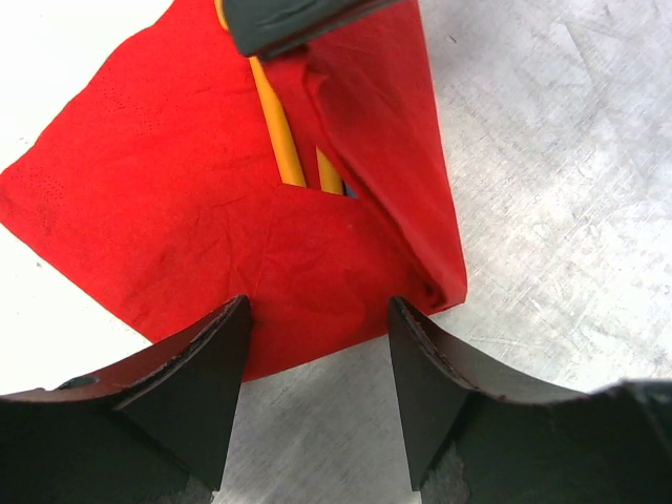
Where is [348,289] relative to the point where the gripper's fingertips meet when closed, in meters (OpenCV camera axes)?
(0.010, -0.005, 0.007)

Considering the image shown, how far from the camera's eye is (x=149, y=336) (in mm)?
152

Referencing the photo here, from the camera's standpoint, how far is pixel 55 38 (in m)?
0.176

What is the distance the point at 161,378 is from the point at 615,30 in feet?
0.746

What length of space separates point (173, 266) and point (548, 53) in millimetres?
183

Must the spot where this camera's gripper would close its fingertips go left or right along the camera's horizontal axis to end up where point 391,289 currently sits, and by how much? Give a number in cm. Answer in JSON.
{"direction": "right", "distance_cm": 2.7}

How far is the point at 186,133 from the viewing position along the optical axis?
0.167m

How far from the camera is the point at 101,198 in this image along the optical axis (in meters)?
0.161

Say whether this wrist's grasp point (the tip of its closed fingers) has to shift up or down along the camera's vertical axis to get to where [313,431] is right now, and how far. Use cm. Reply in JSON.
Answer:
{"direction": "down", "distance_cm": 4.5}

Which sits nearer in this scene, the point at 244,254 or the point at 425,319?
the point at 425,319

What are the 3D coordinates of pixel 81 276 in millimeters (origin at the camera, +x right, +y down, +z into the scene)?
(-96, 8, 155)

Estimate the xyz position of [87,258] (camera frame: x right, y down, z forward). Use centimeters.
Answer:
(-9.4, 0.1, 15.7)

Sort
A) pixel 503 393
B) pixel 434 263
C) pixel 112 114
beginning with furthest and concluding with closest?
pixel 112 114 → pixel 434 263 → pixel 503 393

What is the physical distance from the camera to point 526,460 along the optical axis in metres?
0.051

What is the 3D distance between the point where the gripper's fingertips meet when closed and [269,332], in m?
0.022

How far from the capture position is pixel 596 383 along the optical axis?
0.153m

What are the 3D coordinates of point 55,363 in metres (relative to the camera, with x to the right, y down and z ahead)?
(-0.102, 0.039, 0.150)

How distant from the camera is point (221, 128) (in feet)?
0.550

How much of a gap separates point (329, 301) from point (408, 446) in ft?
0.197

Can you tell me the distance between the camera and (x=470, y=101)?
0.572 ft

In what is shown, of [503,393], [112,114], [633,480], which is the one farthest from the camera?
[112,114]

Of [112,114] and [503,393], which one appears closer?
[503,393]

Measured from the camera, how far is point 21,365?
0.491 feet

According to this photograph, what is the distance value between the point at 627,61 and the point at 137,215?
0.219m

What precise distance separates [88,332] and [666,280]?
0.223 metres

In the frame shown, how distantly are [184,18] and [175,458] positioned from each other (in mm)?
177

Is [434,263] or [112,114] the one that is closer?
[434,263]
